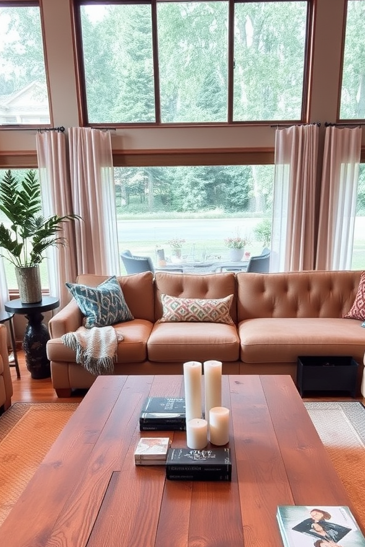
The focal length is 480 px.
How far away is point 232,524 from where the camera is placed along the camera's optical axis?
1.34 m

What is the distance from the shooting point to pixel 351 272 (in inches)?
159

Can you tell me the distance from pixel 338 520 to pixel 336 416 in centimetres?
192

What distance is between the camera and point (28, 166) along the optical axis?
4745 millimetres

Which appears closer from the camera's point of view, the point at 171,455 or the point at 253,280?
the point at 171,455

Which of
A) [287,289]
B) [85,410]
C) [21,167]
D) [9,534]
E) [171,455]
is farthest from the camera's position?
[21,167]

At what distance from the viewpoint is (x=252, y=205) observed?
4.81 meters

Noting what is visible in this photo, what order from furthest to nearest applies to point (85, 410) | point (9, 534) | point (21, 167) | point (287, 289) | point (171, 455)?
point (21, 167) > point (287, 289) > point (85, 410) > point (171, 455) > point (9, 534)

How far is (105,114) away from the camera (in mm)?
4727

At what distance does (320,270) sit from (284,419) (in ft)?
8.63

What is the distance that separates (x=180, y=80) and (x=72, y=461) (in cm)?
384

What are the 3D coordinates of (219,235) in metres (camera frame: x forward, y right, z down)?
(4.88, 0.38, -0.35)

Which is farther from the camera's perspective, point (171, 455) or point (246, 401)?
point (246, 401)

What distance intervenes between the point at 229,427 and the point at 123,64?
3.78 metres

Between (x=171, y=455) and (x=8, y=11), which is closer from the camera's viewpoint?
(x=171, y=455)

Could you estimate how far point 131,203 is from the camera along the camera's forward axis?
15.9 feet

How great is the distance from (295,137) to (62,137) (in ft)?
6.89

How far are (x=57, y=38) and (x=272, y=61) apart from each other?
1.92 metres

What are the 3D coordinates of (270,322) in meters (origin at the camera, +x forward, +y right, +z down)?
(3.77, 0.71, 0.40)

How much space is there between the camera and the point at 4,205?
4134mm

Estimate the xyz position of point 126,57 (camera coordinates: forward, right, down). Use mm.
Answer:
(4669, -501, -1909)

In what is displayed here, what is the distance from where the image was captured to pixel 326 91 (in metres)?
4.53

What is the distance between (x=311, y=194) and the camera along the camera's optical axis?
14.8ft
